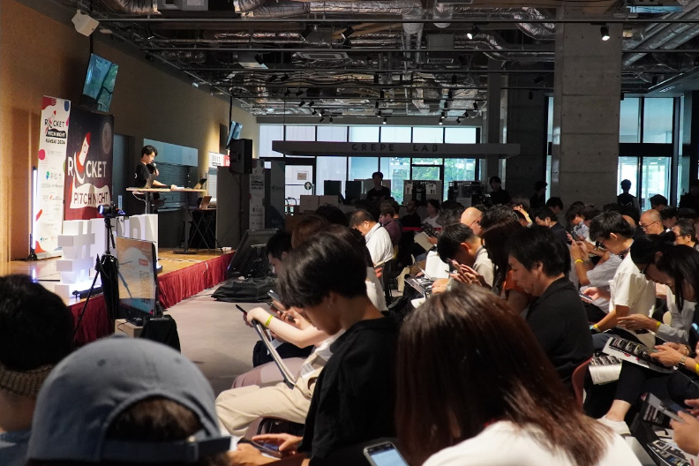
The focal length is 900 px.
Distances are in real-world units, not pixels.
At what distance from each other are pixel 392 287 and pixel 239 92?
13.7m

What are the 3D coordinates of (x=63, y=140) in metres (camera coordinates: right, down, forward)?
(-3.82, -1.23, 11.91)

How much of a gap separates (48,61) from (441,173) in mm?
15149

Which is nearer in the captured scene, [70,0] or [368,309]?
[368,309]

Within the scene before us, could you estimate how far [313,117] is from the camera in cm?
2972

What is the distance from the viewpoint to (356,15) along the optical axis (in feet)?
41.4

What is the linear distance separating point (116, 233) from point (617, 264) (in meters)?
4.16

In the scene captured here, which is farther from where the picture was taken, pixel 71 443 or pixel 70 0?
pixel 70 0

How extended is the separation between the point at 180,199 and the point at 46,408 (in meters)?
18.1

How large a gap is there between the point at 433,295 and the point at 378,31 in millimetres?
14109

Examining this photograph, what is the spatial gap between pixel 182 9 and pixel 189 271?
11.6 ft

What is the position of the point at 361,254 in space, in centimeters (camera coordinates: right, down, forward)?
(4, 7, 291)

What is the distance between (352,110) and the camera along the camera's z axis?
2731 cm

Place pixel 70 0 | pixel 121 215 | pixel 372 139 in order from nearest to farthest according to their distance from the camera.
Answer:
pixel 121 215
pixel 70 0
pixel 372 139

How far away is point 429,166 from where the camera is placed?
90.5 feet

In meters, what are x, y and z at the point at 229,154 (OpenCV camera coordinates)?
(-1.90, -1.24, 14.15)

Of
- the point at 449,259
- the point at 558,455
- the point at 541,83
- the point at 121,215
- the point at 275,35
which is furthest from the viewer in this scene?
the point at 541,83

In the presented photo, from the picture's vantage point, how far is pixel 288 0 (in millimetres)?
12238

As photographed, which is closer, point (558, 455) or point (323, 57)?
point (558, 455)

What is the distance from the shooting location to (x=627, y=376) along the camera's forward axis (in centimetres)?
422

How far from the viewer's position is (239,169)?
14.1m

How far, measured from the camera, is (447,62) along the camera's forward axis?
1839 cm

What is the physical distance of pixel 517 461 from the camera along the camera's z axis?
49.9 inches
